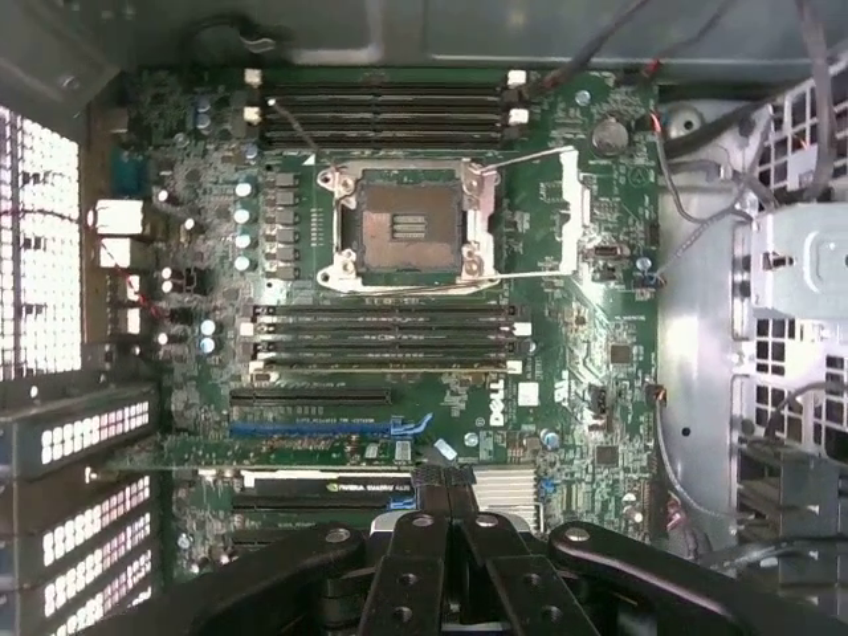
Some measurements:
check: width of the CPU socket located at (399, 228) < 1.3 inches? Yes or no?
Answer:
no
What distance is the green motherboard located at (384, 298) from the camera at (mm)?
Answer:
about 295 millimetres
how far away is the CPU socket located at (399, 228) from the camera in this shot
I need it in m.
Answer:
about 0.29 metres
